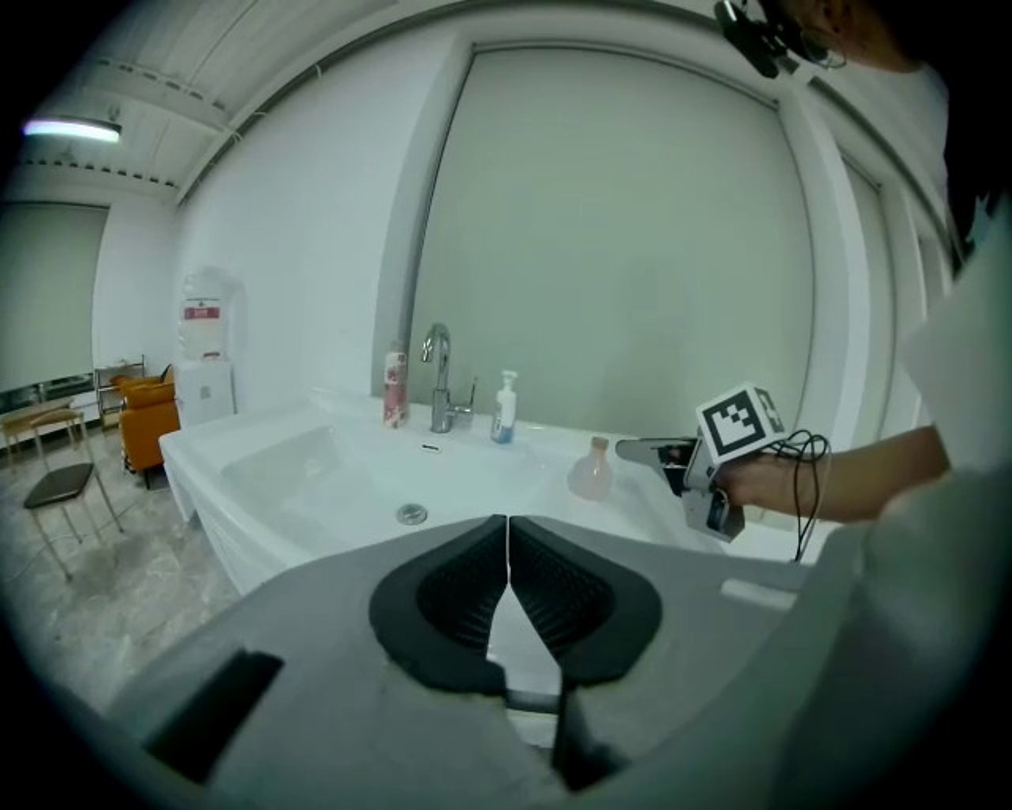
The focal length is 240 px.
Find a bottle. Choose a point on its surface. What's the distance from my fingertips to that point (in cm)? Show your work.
Where the fingertips would meet: pixel (523, 511), depth: about 11.0 cm
Bottle: pixel (503, 418), depth: about 53.8 cm
Ahead = object depth - fingertip depth = 53.8 - 11.0 = 42.8 cm
Right of the fingertips: about -1.6 cm
Down from the fingertips: about -1.6 cm
Total distance = sqrt(ahead^2 + right^2 + down^2) = sqrt(42.8^2 + (-1.6)^2 + (-1.6)^2) = 42.9 cm
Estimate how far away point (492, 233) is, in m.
0.707
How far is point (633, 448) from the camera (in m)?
0.295
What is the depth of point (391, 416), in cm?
55.7
